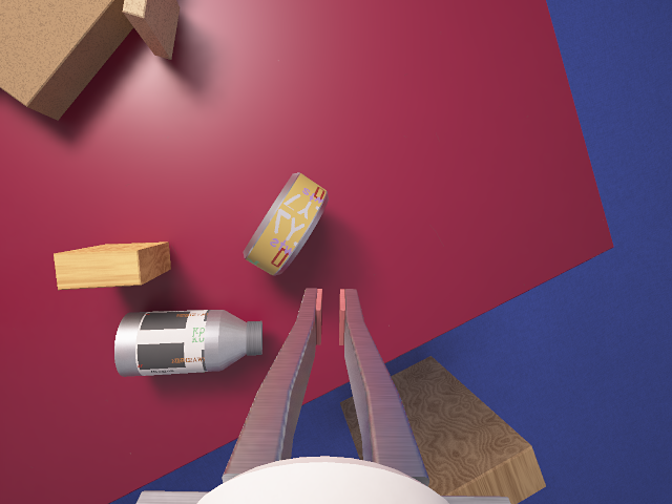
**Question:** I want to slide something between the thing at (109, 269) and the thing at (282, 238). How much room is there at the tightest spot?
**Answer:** 6.9 cm

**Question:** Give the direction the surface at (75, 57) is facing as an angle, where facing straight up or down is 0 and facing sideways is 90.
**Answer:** 89°

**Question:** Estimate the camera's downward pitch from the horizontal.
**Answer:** 78°

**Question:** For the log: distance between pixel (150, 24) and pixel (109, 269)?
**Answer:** 17.7 cm

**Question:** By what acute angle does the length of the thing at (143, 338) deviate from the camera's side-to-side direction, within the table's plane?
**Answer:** 1°

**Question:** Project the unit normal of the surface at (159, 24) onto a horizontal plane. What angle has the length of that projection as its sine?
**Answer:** 90°

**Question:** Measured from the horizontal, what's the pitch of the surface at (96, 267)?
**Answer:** 0°

